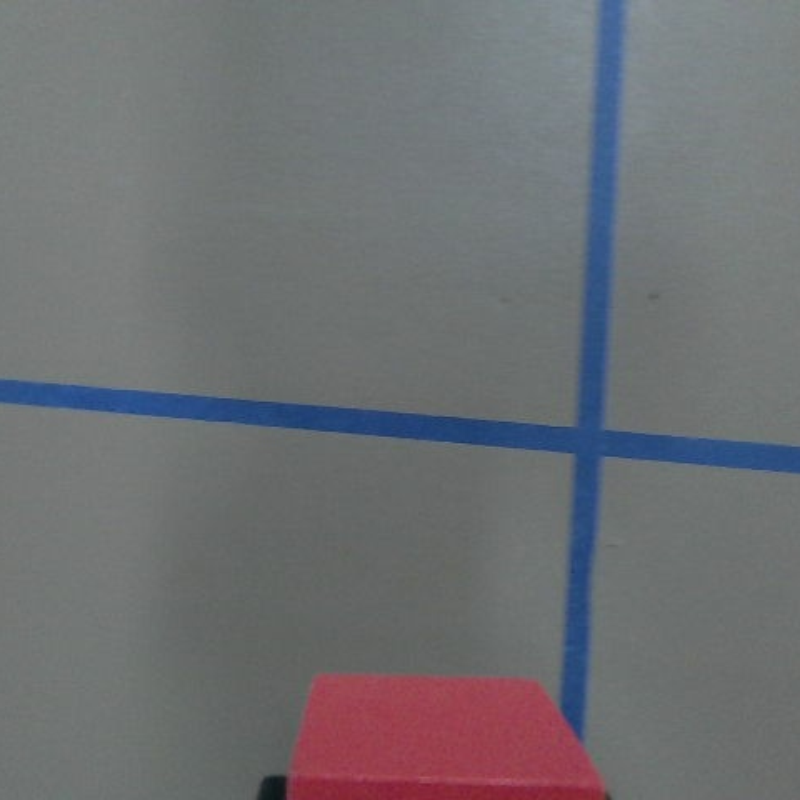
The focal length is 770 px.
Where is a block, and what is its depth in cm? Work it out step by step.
Location: (382, 737)
Endpoints: (299, 737), (575, 737)
Apparent size = 575 - 299 = 276 px
Actual size ≈ 5.2 cm
Depth = focal length × actual size / apparent size = 770 × 5.2 / 276 = 14.5 cm
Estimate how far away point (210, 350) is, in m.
0.312
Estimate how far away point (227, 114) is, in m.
0.311
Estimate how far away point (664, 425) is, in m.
0.292
